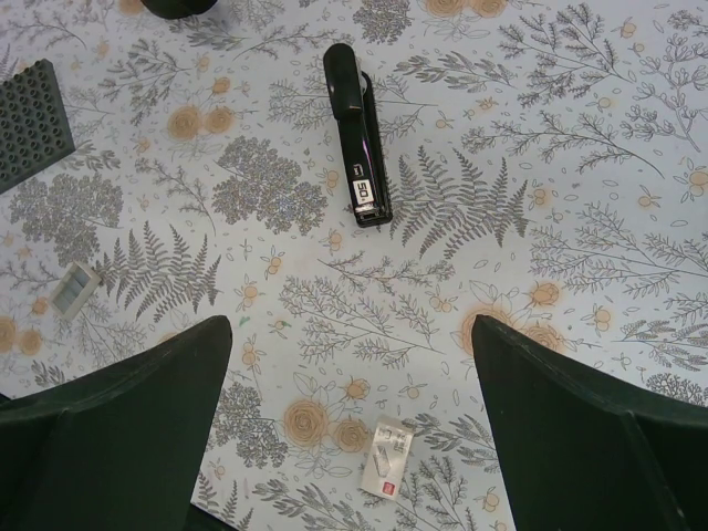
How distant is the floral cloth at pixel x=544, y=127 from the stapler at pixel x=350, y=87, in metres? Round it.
approx 0.17 m
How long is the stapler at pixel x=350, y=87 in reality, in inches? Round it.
I'd put the stapler at pixel x=350, y=87 at 6 in.
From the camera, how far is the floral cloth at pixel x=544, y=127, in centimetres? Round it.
Estimated at 37 cm.
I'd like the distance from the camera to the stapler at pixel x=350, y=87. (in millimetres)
About 354 mm from the camera.
